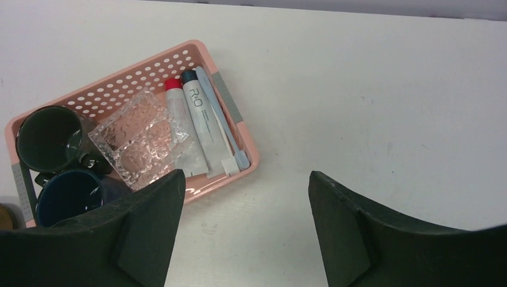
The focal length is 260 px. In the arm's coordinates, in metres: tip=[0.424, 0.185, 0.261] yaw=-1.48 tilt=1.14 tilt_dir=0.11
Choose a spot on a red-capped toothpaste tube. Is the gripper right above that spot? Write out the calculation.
Red-capped toothpaste tube: pixel (180, 128)
Spot straight below the gripper: (255, 198)
Gap right in the picture ≈ -0.098 m
Gap up in the picture ≈ 0.086 m
Picture right, in the arm's axes = (cos(yaw), sin(yaw)) = (cos(-1.48), sin(-1.48)) = (0.091, -0.996)
Picture up, in the arm's axes = (-sin(yaw), cos(yaw)) = (0.996, 0.091)
Move = gap right * picture right + gap up * picture up = -0.098 * (0.091, -0.996) + 0.086 * (0.996, 0.091) = (0.077, 0.105) m
Goal = tip + move = (0.424, 0.185) + (0.077, 0.105) = (0.501, 0.290) m
Distance to move = sqrt(0.077^2 + 0.105^2) = 0.130 m
Lined up (within 0.02 m)? 0.130 >= 0.02, so no
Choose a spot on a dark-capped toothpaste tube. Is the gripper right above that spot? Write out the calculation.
Dark-capped toothpaste tube: pixel (200, 119)
Spot straight below the gripper: (255, 198)
Gap right in the picture ≈ -0.084 m
Gap up in the picture ≈ 0.118 m
Picture right, in the arm's axes = (cos(yaw), sin(yaw)) = (cos(-1.48), sin(-1.48)) = (0.091, -0.996)
Picture up, in the arm's axes = (-sin(yaw), cos(yaw)) = (0.996, 0.091)
Move = gap right * picture right + gap up * picture up = -0.084 * (0.091, -0.996) + 0.118 * (0.996, 0.091) = (0.110, 0.094) m
Goal = tip + move = (0.424, 0.185) + (0.110, 0.094) = (0.534, 0.279) m
Distance to move = sqrt(0.110^2 + 0.094^2) = 0.145 m
Lined up (within 0.02 m)? 0.145 >= 0.02, so no
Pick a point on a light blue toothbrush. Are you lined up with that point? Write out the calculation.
Light blue toothbrush: pixel (219, 113)
Spot straight below the gripper: (255, 198)
Gap right in the picture ≈ -0.055 m
Gap up in the picture ≈ 0.126 m
Picture right, in the arm's axes = (cos(yaw), sin(yaw)) = (cos(-1.48), sin(-1.48)) = (0.091, -0.996)
Picture up, in the arm's axes = (-sin(yaw), cos(yaw)) = (0.996, 0.091)
Move = gap right * picture right + gap up * picture up = -0.055 * (0.091, -0.996) + 0.126 * (0.996, 0.091) = (0.120, 0.066) m
Goal = tip + move = (0.424, 0.185) + (0.120, 0.066) = (0.544, 0.251) m
Distance to move = sqrt(0.120^2 + 0.066^2) = 0.137 m
Lined up (within 0.02 m)? 0.137 >= 0.02, so no
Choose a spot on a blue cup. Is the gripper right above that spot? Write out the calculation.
Blue cup: pixel (72, 194)
Spot straight below the gripper: (255, 198)
Gap right in the picture ≈ -0.250 m
Gap up in the picture ≈ 0.003 m
Picture right, in the arm's axes = (cos(yaw), sin(yaw)) = (cos(-1.48), sin(-1.48)) = (0.091, -0.996)
Picture up, in the arm's axes = (-sin(yaw), cos(yaw)) = (0.996, 0.091)
Move = gap right * picture right + gap up * picture up = -0.250 * (0.091, -0.996) + 0.003 * (0.996, 0.091) = (-0.020, 0.249) m
Goal = tip + move = (0.424, 0.185) + (-0.020, 0.249) = (0.404, 0.434) m
Distance to move = sqrt((-0.020)^2 + 0.249^2) = 0.250 m
Lined up (within 0.02 m)? 0.250 >= 0.02, so no
